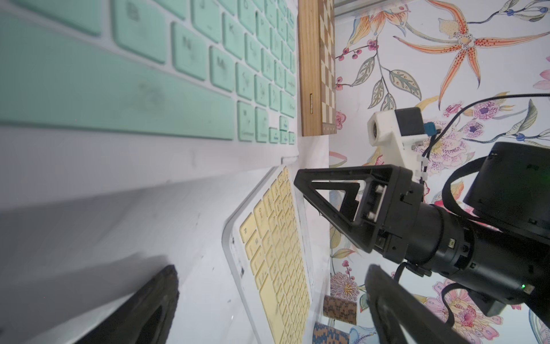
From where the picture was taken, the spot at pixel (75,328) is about 0.064 m away.
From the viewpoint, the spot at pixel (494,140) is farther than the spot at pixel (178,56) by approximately 0.330 m.
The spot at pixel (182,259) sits 0.101 m from the camera.
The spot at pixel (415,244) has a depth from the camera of 0.166 m.
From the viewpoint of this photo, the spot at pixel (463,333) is 0.447 m away.
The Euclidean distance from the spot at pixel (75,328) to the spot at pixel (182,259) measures 0.041 m.
